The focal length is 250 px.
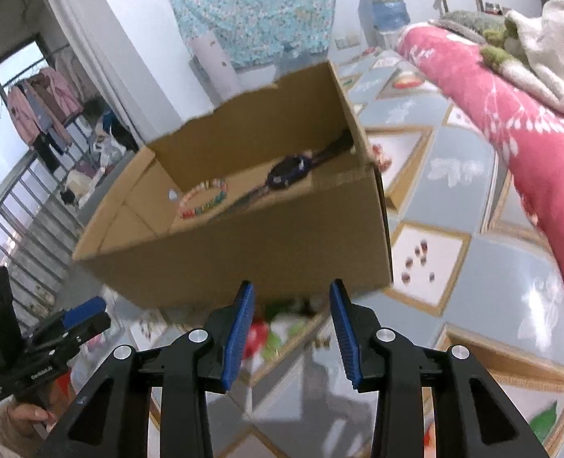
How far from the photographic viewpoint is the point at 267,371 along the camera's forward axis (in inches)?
6.78

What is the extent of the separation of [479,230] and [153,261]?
0.803 feet

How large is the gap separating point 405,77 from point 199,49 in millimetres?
1759

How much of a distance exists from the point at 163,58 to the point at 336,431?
2065 millimetres

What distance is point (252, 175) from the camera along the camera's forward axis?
34.7cm

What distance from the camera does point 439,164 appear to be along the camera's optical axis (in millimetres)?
207

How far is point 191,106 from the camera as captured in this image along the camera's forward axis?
1.68 meters

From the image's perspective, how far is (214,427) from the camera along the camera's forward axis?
0.15 meters

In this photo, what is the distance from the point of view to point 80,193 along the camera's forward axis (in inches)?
49.93

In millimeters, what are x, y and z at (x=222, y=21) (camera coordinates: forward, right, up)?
(1410, -475, 1586)

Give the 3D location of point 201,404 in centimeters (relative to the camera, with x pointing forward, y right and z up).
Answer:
(5.3, -2.2, -4.6)

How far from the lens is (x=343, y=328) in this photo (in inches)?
3.39

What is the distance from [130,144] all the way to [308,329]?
6.557 ft

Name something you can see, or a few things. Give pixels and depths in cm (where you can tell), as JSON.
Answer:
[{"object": "railing", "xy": [6, 236]}, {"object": "pink blanket", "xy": [532, 153]}, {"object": "box", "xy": [286, 260], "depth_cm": 14.9}]

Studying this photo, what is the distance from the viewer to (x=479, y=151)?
0.19m

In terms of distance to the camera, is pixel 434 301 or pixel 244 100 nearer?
pixel 434 301

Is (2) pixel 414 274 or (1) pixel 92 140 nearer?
(2) pixel 414 274

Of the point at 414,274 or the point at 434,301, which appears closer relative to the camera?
the point at 434,301
